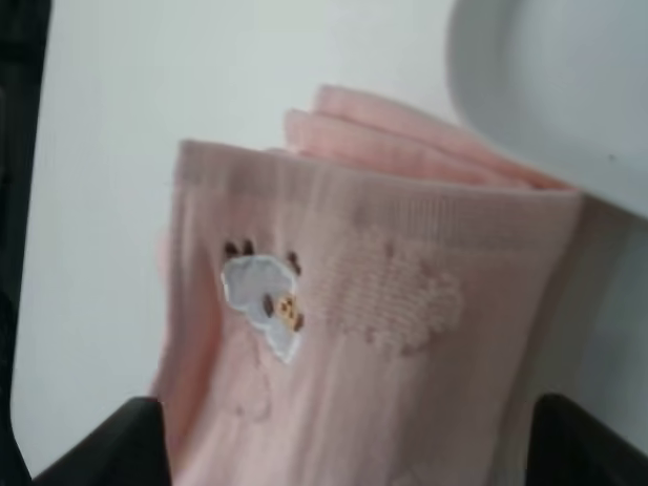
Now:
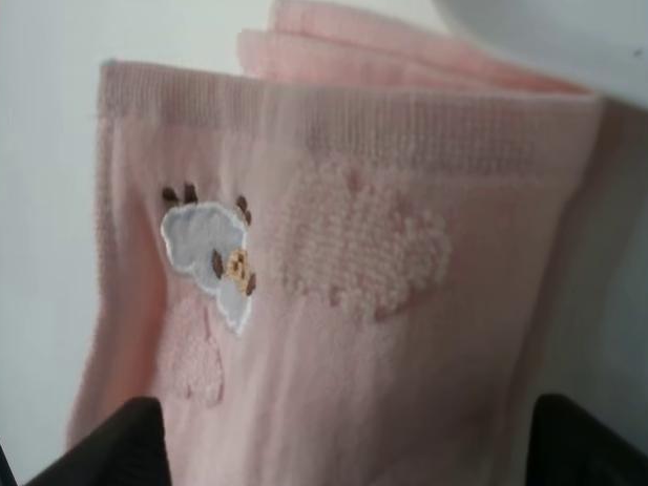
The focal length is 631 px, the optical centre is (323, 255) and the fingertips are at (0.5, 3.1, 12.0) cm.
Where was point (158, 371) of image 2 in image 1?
[211, 391]
